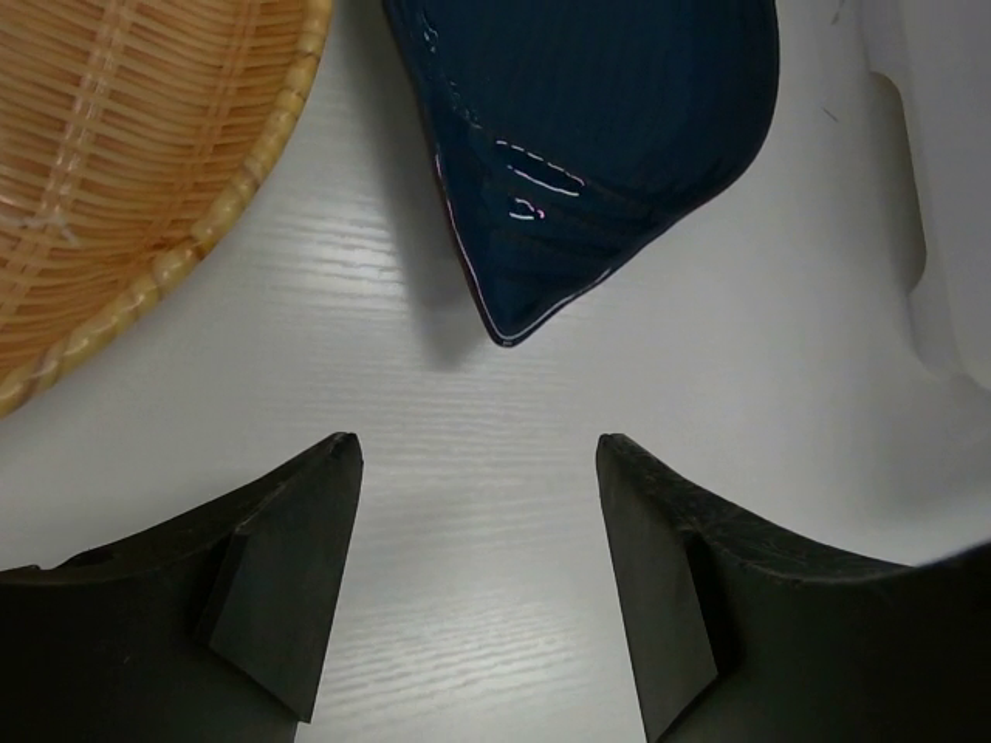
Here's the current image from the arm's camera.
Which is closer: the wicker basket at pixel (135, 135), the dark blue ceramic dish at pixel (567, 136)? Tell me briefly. Looks like the wicker basket.
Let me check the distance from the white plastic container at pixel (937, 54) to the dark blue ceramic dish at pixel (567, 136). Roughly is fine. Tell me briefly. About 8 inches.
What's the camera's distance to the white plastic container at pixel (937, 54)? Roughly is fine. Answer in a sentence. The white plastic container at pixel (937, 54) sits about 11 inches away.
